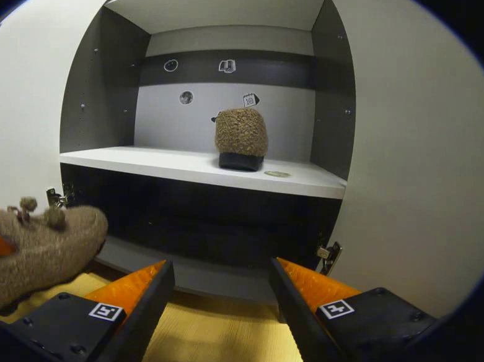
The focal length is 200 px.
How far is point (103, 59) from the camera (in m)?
0.321
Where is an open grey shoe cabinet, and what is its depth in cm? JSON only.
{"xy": [113, 85], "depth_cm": 38.9}
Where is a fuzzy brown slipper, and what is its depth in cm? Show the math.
Pixel: (242, 137)
Endpoints: (214, 139), (268, 139)
Apparent span = 268 - 214 = 54 px
Actual span ~ 6.5 cm
Depth = focal length * actual span / apparent span = 200 * 6.5 / 54 = 24.1 cm
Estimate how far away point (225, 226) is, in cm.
47.5
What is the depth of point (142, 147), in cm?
49.4
